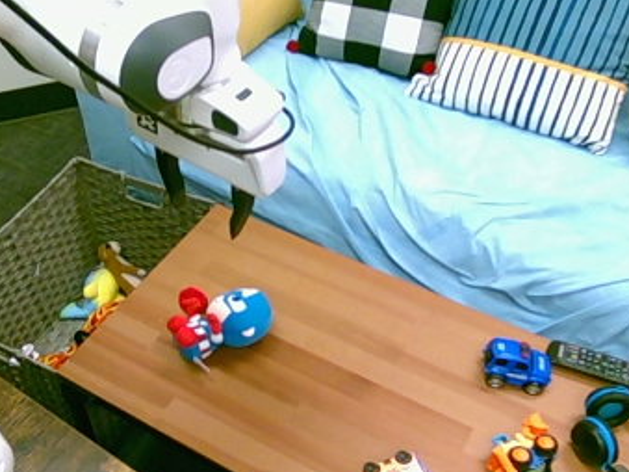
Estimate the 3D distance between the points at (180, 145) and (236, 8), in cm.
18.2
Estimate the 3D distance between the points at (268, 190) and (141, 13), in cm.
23.0
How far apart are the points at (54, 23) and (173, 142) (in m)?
0.214
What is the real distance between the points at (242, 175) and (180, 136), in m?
0.083
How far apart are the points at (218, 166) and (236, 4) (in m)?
0.179
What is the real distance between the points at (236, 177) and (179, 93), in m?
0.172
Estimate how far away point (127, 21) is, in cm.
60.8
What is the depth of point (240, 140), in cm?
71.7
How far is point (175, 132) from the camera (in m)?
0.798
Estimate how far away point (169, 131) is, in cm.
80.2
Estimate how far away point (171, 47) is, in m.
0.604
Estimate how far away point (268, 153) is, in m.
0.742
